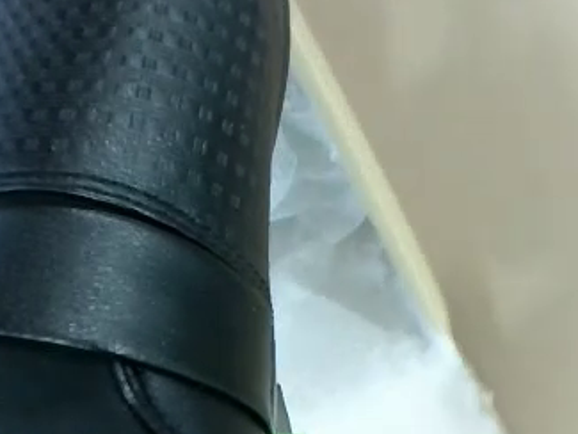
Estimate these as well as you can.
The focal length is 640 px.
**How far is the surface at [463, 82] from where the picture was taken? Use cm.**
About 36.6 centimeters.

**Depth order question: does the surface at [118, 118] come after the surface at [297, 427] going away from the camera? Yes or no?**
no

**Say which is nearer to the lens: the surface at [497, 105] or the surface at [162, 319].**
The surface at [162, 319] sits closer.

